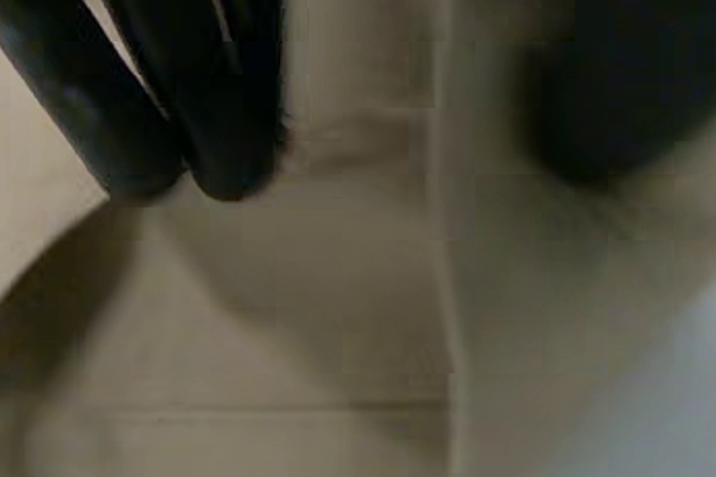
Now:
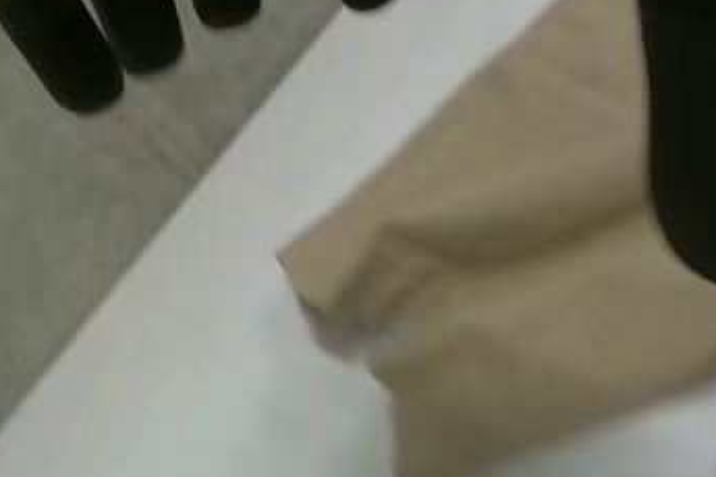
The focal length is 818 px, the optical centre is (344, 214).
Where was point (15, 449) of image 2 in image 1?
out of view
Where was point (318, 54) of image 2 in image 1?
out of view
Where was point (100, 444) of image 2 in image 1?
out of view
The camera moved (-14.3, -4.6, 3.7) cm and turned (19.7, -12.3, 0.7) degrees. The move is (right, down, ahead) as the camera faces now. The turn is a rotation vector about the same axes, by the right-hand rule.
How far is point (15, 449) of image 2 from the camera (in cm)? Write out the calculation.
Same point in image 1: out of view, so can't triangulate
Depth by eye ≈ 56.0 cm
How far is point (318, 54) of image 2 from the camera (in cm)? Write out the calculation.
Same point in image 1: out of view, so can't triangulate
Depth by eye ≈ 69.6 cm
